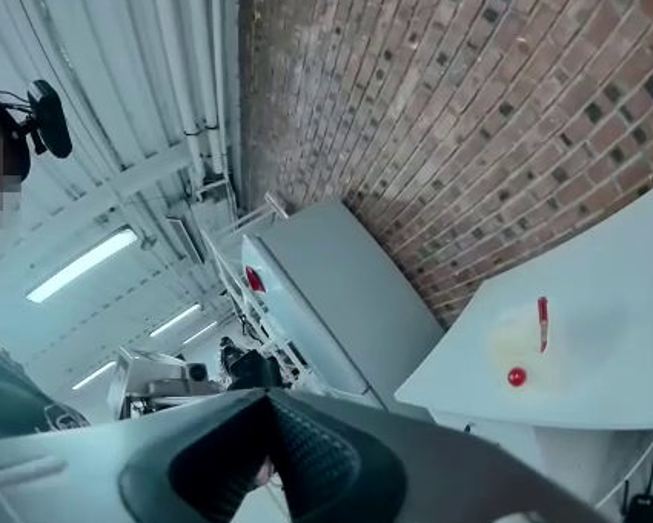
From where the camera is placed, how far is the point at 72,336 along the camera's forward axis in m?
2.07

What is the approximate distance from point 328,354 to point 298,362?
1.565ft

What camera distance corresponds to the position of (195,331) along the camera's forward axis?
3.84 metres

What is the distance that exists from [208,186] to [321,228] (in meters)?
1.43

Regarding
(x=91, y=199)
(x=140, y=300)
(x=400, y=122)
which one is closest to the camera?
(x=400, y=122)

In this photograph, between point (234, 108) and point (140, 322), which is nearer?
point (234, 108)

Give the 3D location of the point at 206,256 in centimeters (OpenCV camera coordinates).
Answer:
(-179.8, -9.7, 318.5)

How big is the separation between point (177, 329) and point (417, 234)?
174.14 inches

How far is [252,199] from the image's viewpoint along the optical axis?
2280 millimetres

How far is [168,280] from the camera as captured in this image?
3080 mm

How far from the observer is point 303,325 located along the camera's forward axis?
1.00 m

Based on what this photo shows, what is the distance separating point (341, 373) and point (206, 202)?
204.8 cm

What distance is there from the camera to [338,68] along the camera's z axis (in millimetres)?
836

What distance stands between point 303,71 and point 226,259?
1195mm

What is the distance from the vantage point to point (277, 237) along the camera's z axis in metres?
1.02

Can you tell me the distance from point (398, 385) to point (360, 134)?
107.8 cm

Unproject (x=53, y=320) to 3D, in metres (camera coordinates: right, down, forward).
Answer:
(-3.565, 0.778, 1.669)

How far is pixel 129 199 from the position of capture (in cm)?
167.9

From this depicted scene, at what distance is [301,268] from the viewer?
99.6 centimetres

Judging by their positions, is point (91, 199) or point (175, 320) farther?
point (175, 320)

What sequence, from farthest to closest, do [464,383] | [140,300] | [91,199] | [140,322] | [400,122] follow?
[140,322] > [140,300] > [91,199] > [400,122] > [464,383]

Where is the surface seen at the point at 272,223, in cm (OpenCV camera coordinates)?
(-43.1, -31.3, 184.9)

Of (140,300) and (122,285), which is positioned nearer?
(122,285)
